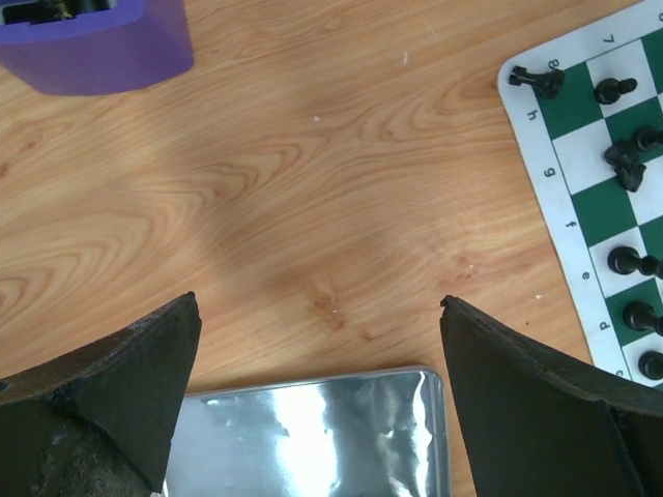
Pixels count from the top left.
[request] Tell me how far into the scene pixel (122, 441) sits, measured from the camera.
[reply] 90 millimetres
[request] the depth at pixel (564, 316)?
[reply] 299 millimetres
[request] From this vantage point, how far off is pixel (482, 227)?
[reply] 287 millimetres
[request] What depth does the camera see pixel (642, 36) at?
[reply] 278 millimetres
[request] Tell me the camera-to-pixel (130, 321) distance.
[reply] 277 millimetres
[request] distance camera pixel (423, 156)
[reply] 278 millimetres
